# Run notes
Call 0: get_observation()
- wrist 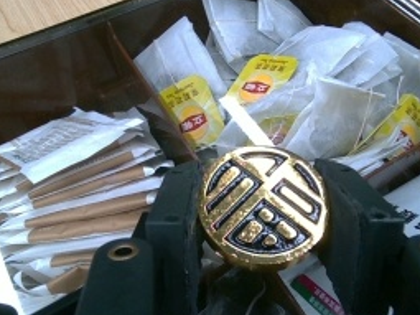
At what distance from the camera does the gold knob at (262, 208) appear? 9.0 centimetres
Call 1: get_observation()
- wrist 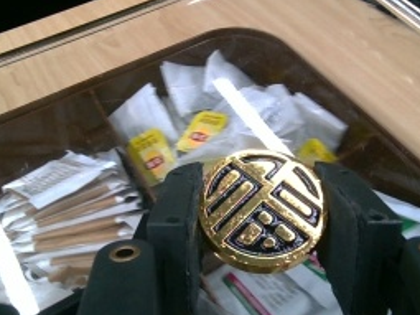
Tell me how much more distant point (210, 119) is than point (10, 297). 6.5 centimetres
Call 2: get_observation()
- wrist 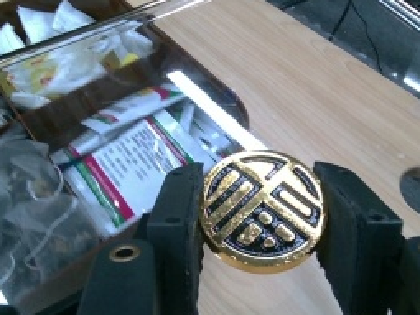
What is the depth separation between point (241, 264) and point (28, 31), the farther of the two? 24.1 centimetres
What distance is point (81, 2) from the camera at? 35.4 centimetres
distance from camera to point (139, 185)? 23.1 centimetres
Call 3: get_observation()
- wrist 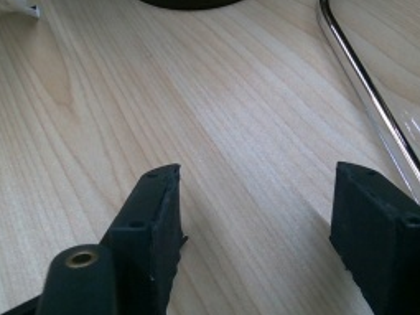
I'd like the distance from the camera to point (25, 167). 12.6 centimetres
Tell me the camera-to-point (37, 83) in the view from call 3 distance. 14.8 centimetres
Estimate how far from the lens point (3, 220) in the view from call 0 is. 13.4 centimetres
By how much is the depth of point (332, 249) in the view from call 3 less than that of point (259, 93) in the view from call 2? 24.2 centimetres
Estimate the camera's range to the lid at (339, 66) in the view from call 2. 36.7 centimetres
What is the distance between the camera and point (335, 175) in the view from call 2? 9.1 centimetres
